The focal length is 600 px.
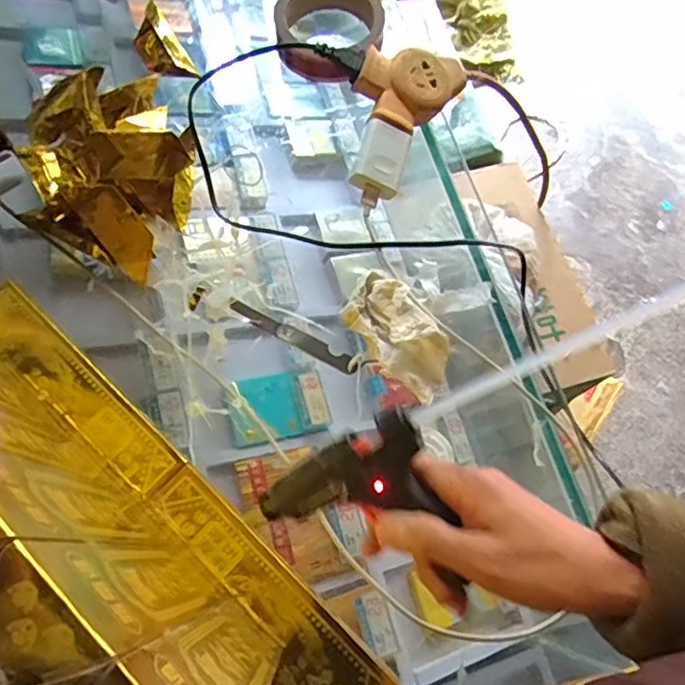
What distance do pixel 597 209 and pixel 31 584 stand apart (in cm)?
150.0

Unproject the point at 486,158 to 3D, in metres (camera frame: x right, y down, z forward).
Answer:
(0.194, -0.248, 0.803)

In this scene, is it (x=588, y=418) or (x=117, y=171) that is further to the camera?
(x=588, y=418)

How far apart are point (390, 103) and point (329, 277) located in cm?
21.8

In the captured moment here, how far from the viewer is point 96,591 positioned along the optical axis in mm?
181

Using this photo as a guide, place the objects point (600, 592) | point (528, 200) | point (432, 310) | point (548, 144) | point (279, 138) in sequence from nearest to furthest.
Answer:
1. point (600, 592)
2. point (432, 310)
3. point (279, 138)
4. point (528, 200)
5. point (548, 144)

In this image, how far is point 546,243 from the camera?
0.75 m

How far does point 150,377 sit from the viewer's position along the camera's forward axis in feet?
1.79

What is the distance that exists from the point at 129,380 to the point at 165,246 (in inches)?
5.28

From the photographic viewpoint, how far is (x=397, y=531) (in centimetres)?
32.0

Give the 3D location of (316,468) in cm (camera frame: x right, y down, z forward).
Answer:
(-1.4, 7.1, 33.5)

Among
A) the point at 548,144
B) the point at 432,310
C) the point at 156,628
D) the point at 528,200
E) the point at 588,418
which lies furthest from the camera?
the point at 548,144

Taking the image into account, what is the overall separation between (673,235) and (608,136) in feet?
0.99

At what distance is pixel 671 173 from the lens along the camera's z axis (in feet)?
4.82

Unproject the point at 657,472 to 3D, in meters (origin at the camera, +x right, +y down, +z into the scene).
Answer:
(0.659, 0.272, 1.248)

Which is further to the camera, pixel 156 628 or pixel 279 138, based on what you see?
pixel 279 138

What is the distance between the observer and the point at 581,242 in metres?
1.42

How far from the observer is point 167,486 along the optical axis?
393mm

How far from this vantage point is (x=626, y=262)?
54.96 inches

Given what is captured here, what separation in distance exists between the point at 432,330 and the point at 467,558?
7.05 inches

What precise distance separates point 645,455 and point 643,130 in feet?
2.58

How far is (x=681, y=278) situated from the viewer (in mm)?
1392

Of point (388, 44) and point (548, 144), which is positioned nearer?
point (388, 44)
